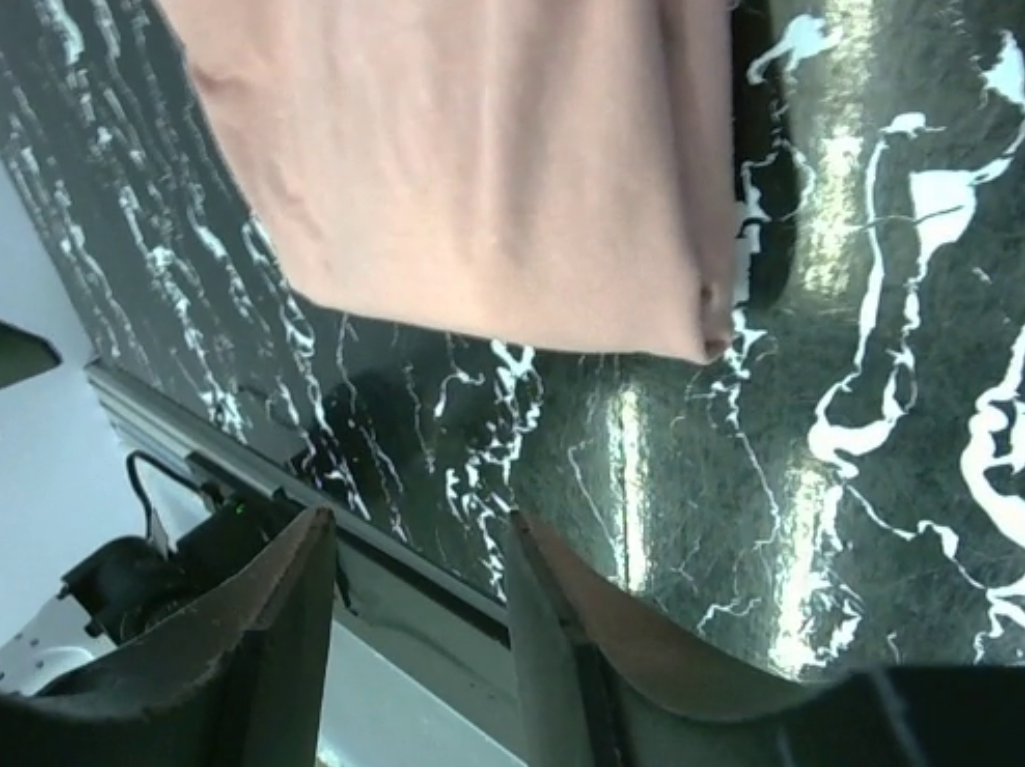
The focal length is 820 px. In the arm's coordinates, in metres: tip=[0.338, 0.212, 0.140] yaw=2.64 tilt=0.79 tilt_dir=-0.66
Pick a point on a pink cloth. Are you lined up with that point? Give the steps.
Pink cloth: pixel (467, 106)
Going straight down, the gripper lands at: (768, 248)
Offset right in the picture ≈ -0.066 m
Offset up in the picture ≈ 0.033 m
Picture right, in the arm's axes = (cos(yaw), sin(yaw)) = (cos(2.64), sin(2.64)) = (-0.877, 0.481)
Picture up, in the arm's axes = (-sin(yaw), cos(yaw)) = (-0.481, -0.877)
Move = offset right × picture right + offset up × picture up = -0.066 × (-0.877, 0.481) + 0.033 × (-0.481, -0.877) = (0.042, -0.061) m
Target = tip + move = (0.338, 0.212) + (0.042, -0.061) = (0.380, 0.151) m
Length of the move = √(0.042² + (-0.061)²) = 0.074 m
Lined up (within 0.02 m)? 0.074 ≥ 0.02, so no
